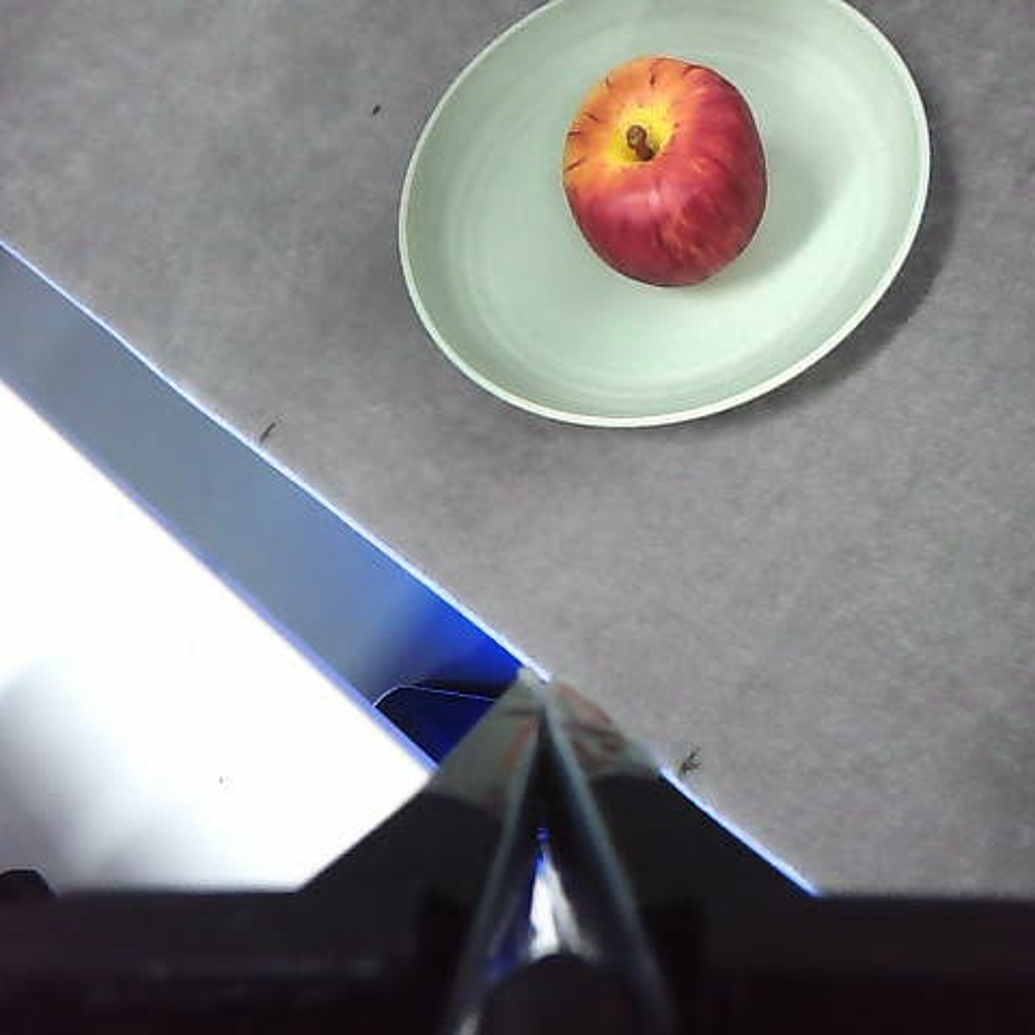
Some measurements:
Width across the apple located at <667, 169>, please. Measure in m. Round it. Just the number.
0.07

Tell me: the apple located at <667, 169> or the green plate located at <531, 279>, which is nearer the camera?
apple

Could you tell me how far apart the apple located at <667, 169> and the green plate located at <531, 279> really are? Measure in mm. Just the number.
90

